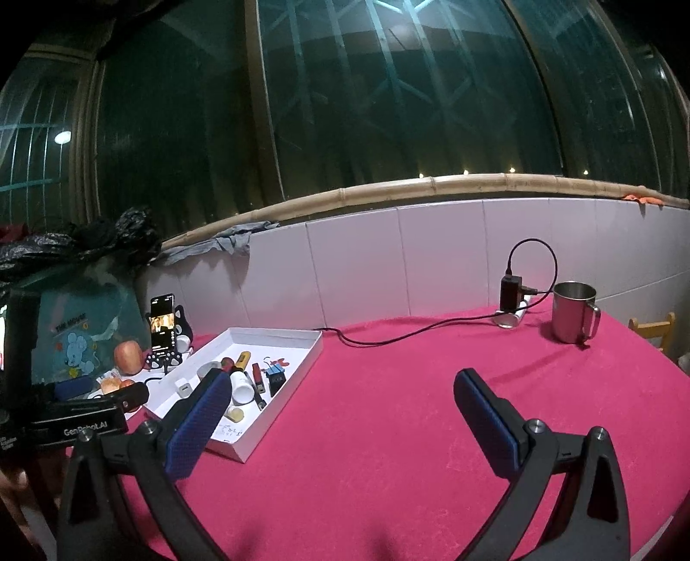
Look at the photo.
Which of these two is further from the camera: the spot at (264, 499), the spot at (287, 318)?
The spot at (287, 318) is farther.

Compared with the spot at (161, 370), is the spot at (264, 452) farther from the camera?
no

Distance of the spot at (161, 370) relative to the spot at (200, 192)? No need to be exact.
Estimated: 0.54 m.

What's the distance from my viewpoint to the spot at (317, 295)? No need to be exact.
Close to 0.60 m.

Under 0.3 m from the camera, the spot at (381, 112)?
no

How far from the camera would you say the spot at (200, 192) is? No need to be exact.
About 0.71 m from the camera.

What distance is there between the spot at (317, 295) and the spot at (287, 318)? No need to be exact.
Estimated: 0.10 m.

